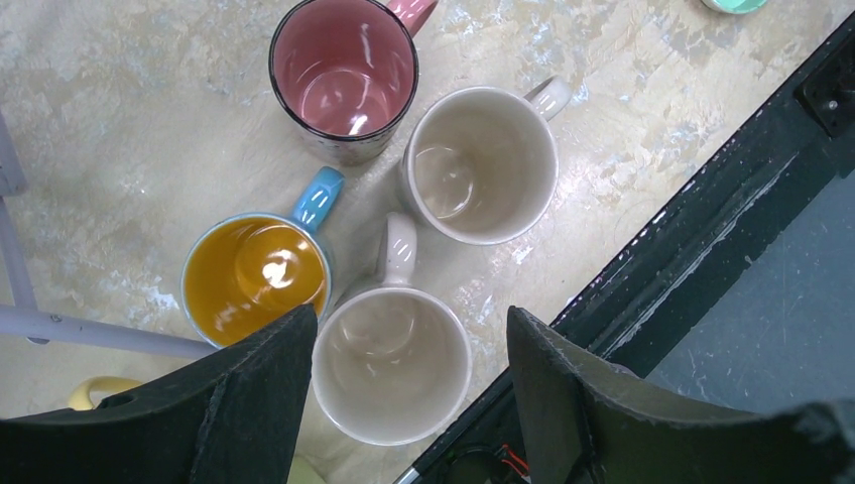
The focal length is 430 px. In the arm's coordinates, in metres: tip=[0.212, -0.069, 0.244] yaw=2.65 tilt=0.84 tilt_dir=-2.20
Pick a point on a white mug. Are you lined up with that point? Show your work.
White mug: at (393, 353)
Going straight down, the gripper lands at: (390, 286)
Error right in the picture: about 0.013 m
Error up in the picture: about -0.073 m
Picture right, in the arm's axes = (cos(yaw), sin(yaw)) = (cos(2.65), sin(2.65)) = (-0.882, 0.472)
Picture up, in the arm's axes = (-sin(yaw), cos(yaw)) = (-0.472, -0.882)
Move = error right * picture right + error up * picture up = 0.013 * (-0.882, 0.472) + (-0.073) * (-0.472, -0.882) = (0.023, 0.071) m
Goal = tip + move = (0.212, -0.069) + (0.023, 0.071) = (0.235, 0.002) m
Length of the move = sqrt(0.023^2 + 0.071^2) = 0.075 m
Lined up (within 0.02 m)? 0.075 >= 0.02, so no
